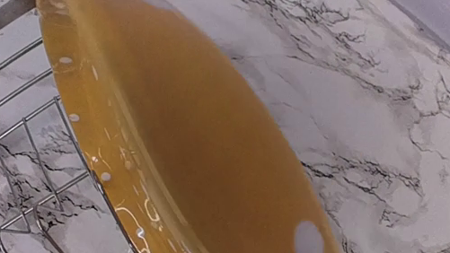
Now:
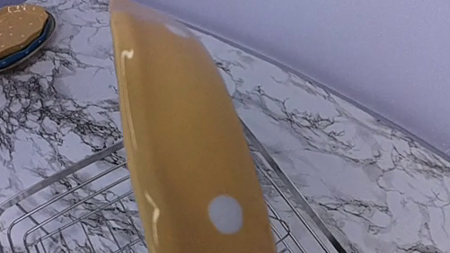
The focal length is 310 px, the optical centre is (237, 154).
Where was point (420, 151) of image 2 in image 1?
out of view
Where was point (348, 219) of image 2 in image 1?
[350, 197]
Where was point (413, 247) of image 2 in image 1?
[443, 251]
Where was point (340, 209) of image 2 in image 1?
[339, 177]
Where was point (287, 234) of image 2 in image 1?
hidden
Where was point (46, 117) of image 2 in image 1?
out of view
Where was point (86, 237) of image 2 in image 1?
out of view
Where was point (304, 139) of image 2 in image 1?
[290, 39]
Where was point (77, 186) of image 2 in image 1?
out of view
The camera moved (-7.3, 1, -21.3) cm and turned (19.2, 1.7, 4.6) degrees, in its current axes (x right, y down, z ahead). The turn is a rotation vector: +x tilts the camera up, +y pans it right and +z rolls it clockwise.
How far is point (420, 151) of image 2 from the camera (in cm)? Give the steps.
In image 1: out of view, so can't triangulate
Depth by eye: about 53.2 cm
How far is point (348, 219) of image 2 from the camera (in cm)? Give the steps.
In image 1: (350, 197)
Lens distortion: too large to triangulate
Depth by eye: about 43.7 cm
